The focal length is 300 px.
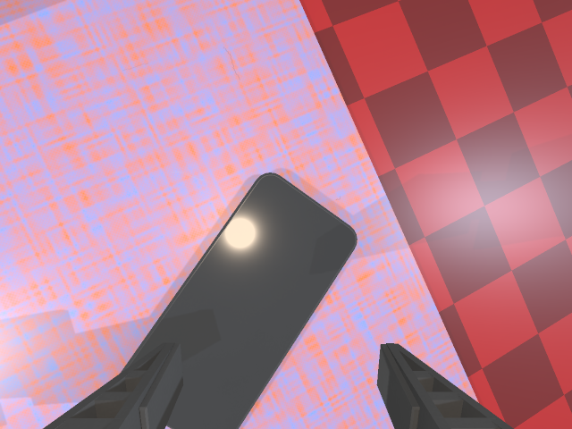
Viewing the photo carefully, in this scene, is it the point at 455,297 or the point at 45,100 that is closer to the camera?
the point at 45,100

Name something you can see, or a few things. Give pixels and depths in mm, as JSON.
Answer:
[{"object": "phone", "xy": [248, 301], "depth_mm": 173}]

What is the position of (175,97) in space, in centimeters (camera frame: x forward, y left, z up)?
(17.6, 6.6, 6.9)

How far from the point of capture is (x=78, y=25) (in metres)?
0.17

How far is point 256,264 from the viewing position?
174 millimetres

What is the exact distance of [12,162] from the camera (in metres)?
0.16

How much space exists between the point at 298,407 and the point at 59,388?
0.14 metres

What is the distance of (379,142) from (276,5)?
0.355 ft

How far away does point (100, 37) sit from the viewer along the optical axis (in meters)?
0.17

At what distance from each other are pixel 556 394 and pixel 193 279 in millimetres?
273

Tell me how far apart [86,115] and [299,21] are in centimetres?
14.1

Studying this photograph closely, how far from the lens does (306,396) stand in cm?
18.6

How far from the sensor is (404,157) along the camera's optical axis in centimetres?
20.1

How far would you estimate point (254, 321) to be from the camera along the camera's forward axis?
174 millimetres

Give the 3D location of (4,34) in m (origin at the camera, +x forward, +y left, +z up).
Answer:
(0.163, 0.154, 0.099)

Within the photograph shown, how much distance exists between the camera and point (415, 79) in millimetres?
203

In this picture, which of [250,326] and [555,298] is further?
[555,298]
